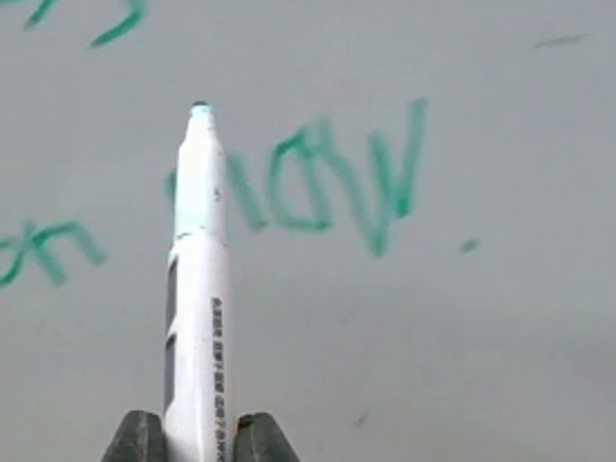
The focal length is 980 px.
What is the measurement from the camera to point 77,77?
0.26 metres

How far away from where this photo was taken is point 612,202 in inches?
10.63

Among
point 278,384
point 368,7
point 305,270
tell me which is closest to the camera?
point 368,7

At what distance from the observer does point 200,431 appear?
0.13 meters

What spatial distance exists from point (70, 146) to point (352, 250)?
0.09m

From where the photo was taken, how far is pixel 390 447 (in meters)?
0.33

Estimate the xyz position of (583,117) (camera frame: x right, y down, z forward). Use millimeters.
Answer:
(69, -28, 258)

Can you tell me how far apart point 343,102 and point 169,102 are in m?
0.05

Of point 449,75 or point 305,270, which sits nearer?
point 449,75

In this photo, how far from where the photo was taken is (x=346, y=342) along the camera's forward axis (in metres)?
0.30

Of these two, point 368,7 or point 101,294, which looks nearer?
point 368,7

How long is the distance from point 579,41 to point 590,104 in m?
0.02

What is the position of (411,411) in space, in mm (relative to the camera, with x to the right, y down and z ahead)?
(33, 59, 318)

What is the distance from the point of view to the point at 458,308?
0.963ft

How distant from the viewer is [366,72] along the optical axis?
0.839 ft

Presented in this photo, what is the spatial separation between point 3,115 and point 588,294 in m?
0.17

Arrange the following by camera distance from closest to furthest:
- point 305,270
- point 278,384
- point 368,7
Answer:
1. point 368,7
2. point 305,270
3. point 278,384

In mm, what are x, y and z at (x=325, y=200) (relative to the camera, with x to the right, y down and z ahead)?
(4, -8, 278)

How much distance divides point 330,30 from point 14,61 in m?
0.09

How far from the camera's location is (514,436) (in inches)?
12.63

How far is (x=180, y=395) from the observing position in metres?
0.13

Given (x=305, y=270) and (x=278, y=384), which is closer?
(x=305, y=270)
